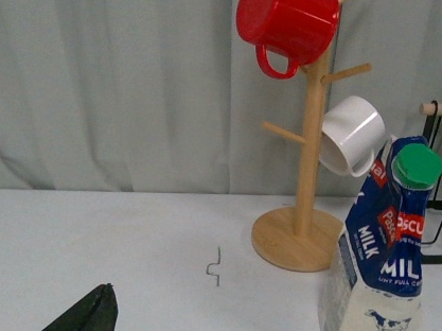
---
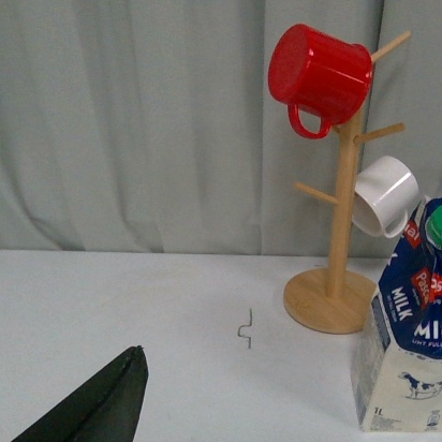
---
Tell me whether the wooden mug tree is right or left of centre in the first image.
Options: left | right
right
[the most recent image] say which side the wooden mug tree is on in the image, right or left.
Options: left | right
right
